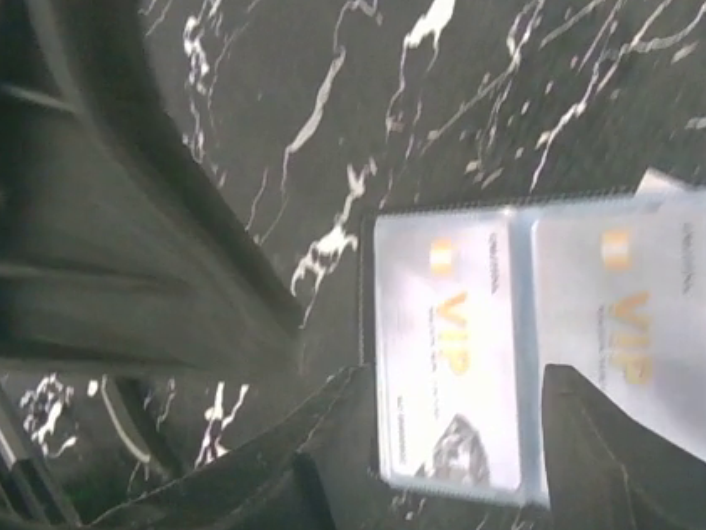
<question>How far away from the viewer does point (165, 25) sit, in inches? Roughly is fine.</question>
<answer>approx. 15 inches</answer>
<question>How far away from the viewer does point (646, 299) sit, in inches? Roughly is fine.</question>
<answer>approx. 8 inches</answer>
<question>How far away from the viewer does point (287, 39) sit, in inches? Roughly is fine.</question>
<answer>approx. 13 inches</answer>
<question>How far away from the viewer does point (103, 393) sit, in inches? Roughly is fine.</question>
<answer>approx. 17 inches</answer>
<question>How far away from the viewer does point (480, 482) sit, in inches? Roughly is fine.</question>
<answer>approx. 9 inches</answer>
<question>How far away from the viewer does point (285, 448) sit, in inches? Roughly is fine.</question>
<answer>approx. 4 inches</answer>
